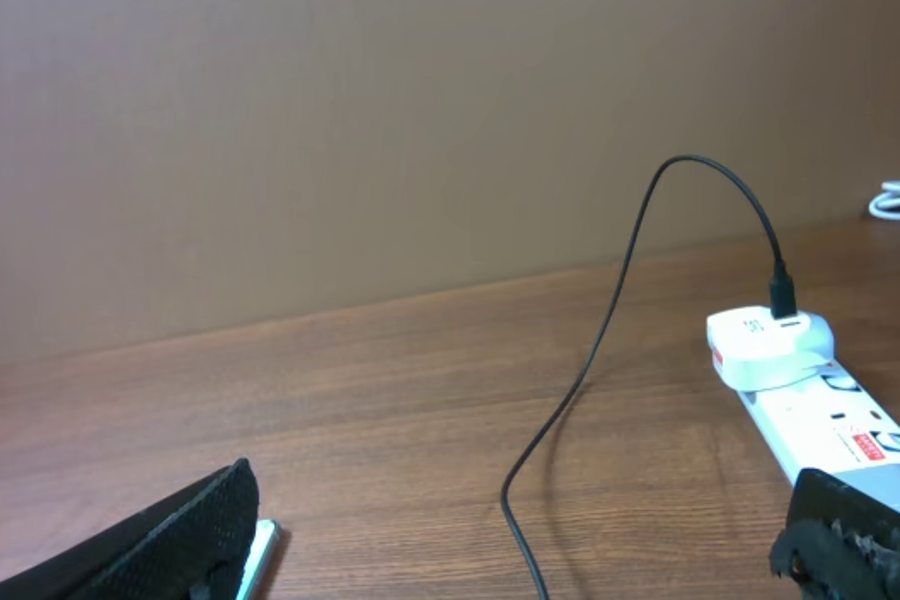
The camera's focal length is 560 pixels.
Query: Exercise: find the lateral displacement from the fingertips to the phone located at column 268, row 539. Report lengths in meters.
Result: 0.162 meters to the left
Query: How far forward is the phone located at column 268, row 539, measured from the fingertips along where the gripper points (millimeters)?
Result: 177 millimeters
